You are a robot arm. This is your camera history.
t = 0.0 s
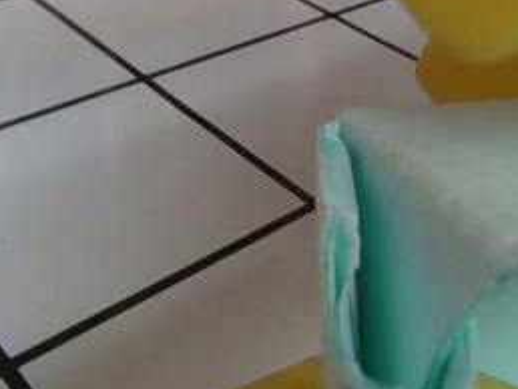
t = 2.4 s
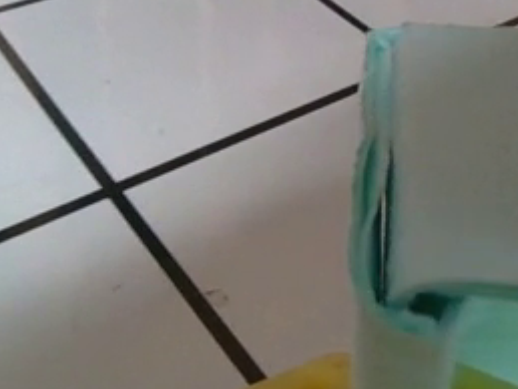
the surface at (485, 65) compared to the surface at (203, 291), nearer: The surface at (485, 65)
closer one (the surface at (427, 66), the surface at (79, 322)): The surface at (427, 66)
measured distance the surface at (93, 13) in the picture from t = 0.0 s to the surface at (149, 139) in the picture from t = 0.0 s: 0.11 m
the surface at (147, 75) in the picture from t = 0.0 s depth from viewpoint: 0.32 m
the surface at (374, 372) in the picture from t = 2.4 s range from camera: 0.05 m
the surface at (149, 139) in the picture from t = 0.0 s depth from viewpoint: 0.28 m
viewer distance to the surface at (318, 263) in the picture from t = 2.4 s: 0.18 m
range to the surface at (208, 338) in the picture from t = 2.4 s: 0.17 m
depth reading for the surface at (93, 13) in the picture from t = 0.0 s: 0.36 m
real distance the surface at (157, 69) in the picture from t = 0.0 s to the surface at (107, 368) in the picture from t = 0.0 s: 0.15 m
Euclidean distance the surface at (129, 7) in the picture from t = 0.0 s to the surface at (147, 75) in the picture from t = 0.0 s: 0.06 m
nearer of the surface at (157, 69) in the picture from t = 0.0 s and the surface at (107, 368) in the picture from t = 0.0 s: The surface at (107, 368) in the picture from t = 0.0 s
